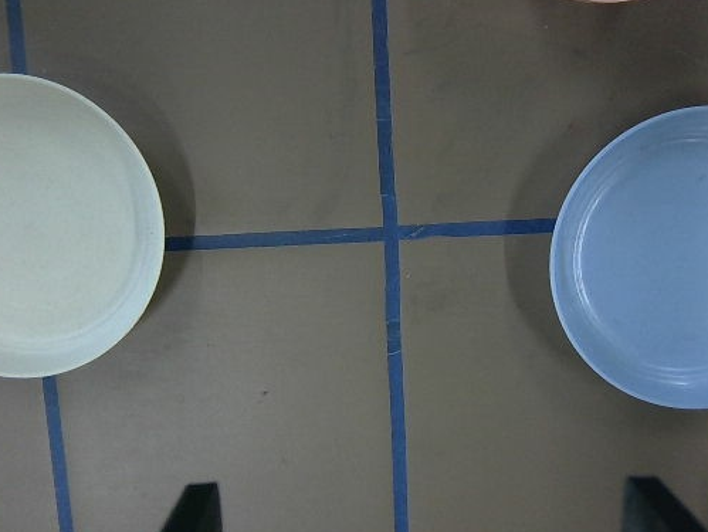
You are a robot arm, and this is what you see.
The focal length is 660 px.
depth at the point at (263, 458) = 18.9 in
distance between the light blue plate at (687, 258) and the cream-white plate at (24, 223) = 17.9 in
the light blue plate at (687, 258) depth = 17.6 in
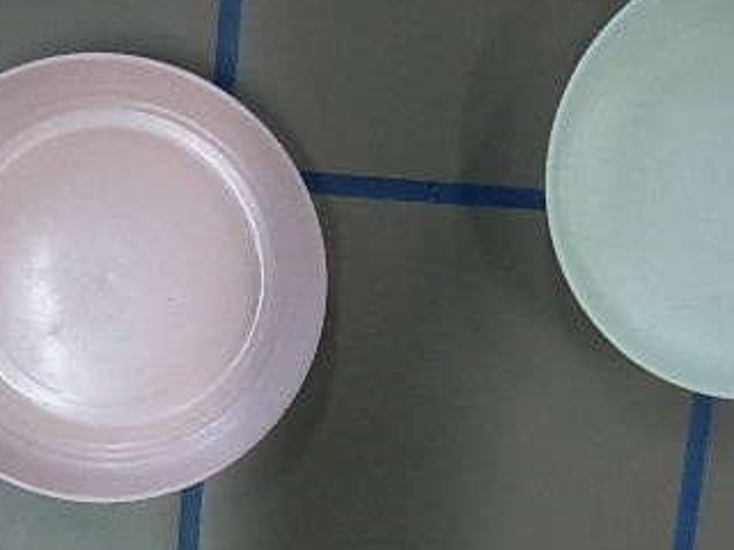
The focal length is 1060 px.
depth at the pale pink plate at (102, 273) = 19.2 in
distance between the pale pink plate at (102, 273) and the point at (615, 33) = 10.0 in
the point at (514, 340) depth = 20.3 in
